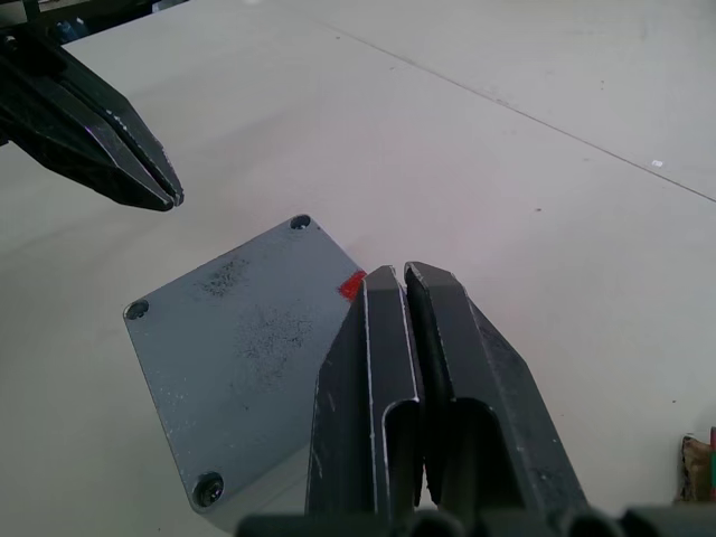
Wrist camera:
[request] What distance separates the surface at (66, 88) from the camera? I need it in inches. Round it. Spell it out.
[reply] Five inches.
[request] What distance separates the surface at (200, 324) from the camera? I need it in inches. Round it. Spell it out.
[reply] Five inches.
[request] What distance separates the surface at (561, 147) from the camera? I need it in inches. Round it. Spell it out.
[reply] Eleven inches.
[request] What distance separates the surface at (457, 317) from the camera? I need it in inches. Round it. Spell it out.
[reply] Three inches.
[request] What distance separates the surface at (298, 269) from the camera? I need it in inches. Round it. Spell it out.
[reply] Six inches.
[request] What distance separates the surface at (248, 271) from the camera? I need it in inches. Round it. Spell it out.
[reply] Six inches.
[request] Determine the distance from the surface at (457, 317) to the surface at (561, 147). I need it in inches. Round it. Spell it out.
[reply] Ten inches.
